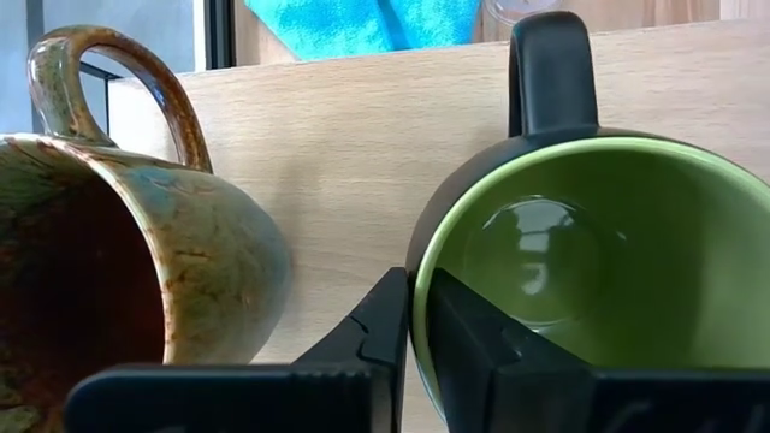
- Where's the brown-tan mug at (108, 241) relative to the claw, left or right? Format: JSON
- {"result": "left"}
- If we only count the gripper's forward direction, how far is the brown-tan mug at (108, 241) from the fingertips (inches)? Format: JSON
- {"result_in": 2.2}
